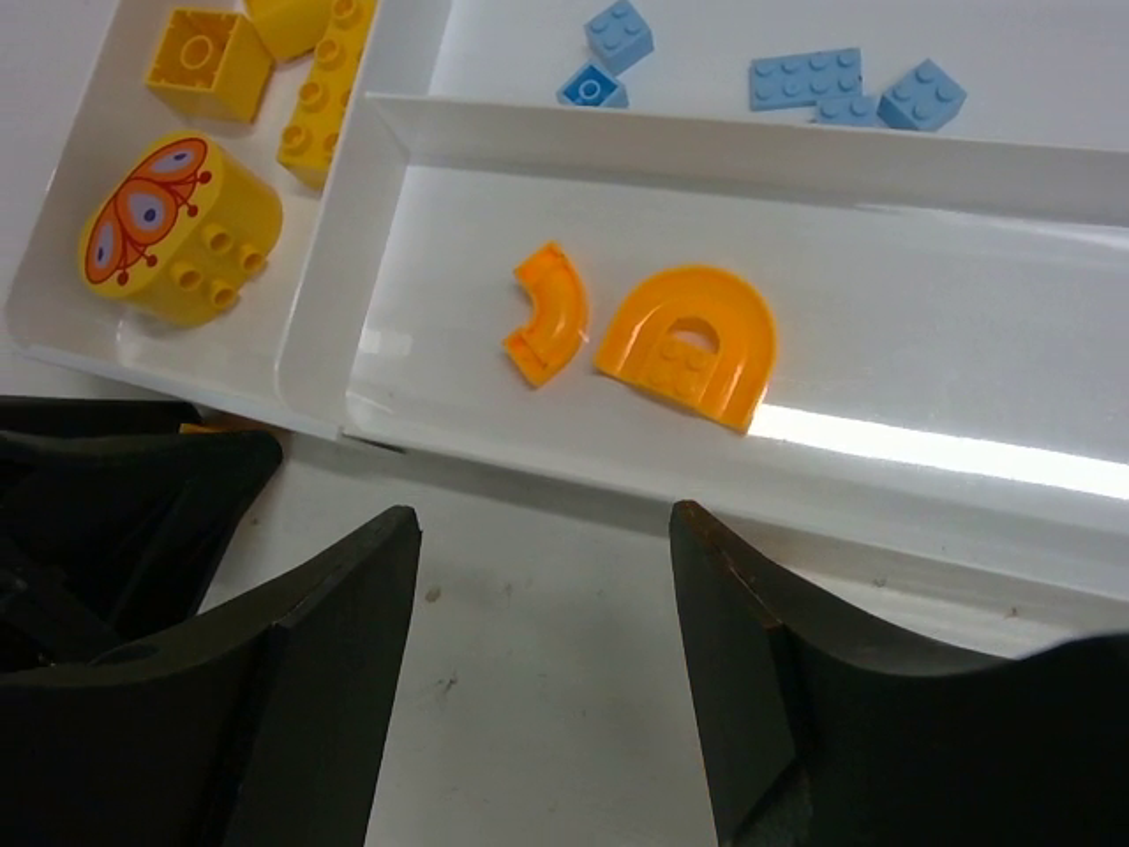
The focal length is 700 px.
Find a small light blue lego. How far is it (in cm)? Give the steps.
Location: (927, 97)
Edge pixels: (900, 81), (942, 124)
Size in the image = √((942 − 900)² + (124 − 81)²) = 60 px
Real size ≈ 1.7 cm
Depth = focal length × real size ÷ size in the image = 700 × 1.7 ÷ 60 = 19.8 cm
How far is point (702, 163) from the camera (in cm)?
20.4
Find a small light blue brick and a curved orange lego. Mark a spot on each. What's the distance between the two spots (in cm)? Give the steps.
Small light blue brick: pixel (794, 80), depth ≈ 20.8 cm
Curved orange lego: pixel (715, 378), depth ≈ 19.5 cm
Difference in the image plane ≈ 9.5 cm
Depth difference = 20.8 − 19.5 = 1.3 cm
Total distance = √(difference in the image plane² + depth difference²) = √(9.5² + 1.3²) = 9.6 cm
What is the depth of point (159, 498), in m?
0.188
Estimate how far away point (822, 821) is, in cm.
6.8
